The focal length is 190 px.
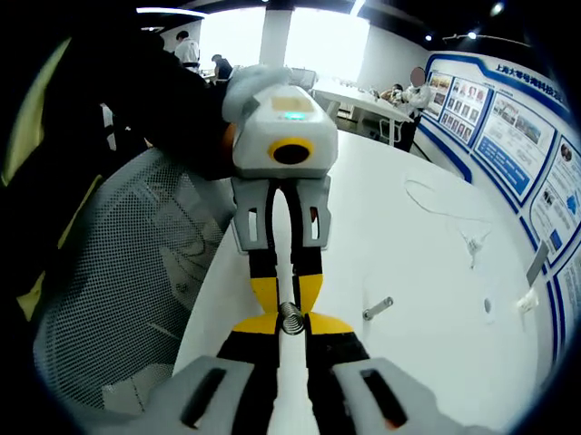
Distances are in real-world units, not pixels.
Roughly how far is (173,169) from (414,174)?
69.2 centimetres

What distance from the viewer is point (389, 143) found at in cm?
181.0

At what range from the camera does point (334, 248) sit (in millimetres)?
307

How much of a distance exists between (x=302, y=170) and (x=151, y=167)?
8.15 inches

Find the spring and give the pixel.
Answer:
[290,319]

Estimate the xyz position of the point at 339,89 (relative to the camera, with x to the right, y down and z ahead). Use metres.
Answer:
(0.598, -1.783, 2.020)

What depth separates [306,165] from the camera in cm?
13.2

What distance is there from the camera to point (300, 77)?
2.485 m

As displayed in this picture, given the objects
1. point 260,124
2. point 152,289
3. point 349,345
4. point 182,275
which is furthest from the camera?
point 182,275

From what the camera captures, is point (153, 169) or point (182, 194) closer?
point (153, 169)

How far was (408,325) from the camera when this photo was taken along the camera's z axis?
0.224 m

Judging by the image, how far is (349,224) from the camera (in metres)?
0.349

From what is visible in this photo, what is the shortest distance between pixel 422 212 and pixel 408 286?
0.245m

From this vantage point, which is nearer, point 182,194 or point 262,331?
point 262,331

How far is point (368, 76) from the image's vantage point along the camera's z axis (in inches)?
114.34

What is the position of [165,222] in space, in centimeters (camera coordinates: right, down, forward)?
(-17.9, -0.2, 22.4)

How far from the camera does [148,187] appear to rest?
196 mm

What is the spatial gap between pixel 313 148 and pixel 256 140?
1.38 inches
